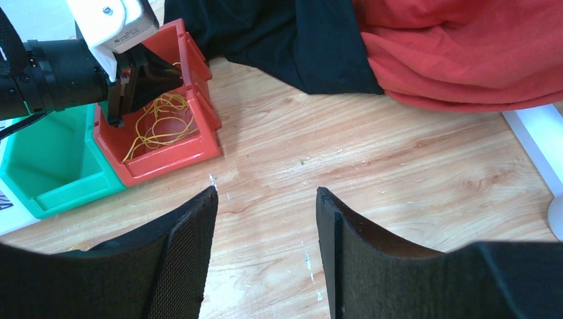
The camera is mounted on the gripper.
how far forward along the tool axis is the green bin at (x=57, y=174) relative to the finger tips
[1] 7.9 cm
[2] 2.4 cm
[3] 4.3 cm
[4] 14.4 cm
[4]
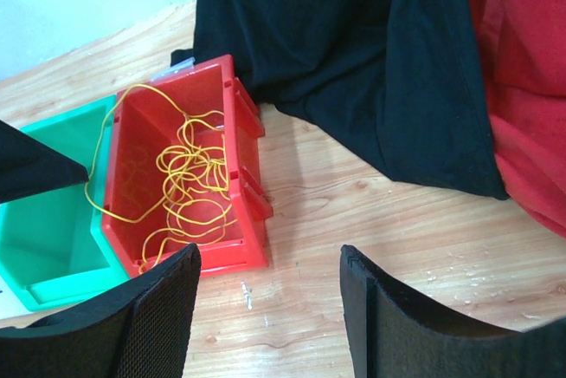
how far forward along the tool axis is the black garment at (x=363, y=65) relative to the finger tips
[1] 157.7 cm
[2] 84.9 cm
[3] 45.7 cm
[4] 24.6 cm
[4]
